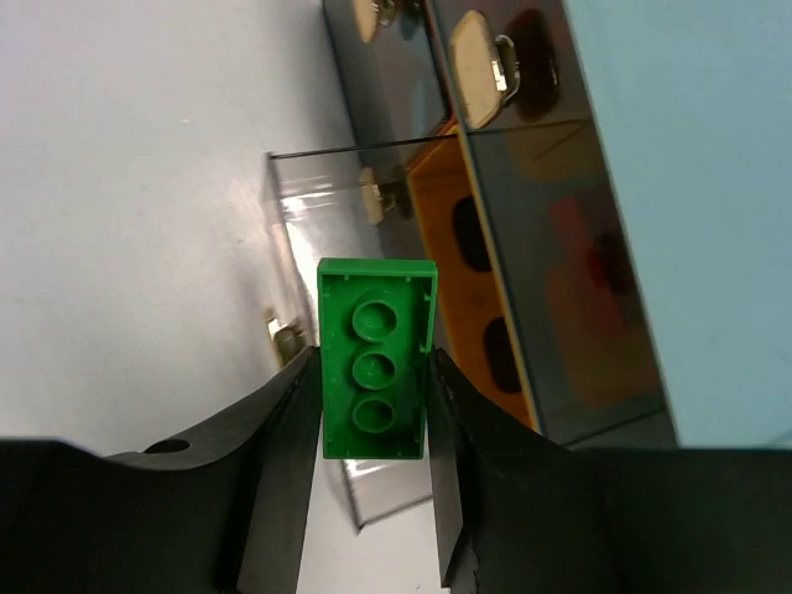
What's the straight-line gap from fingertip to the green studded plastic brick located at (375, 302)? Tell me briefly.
Looks like 0.024 meters.
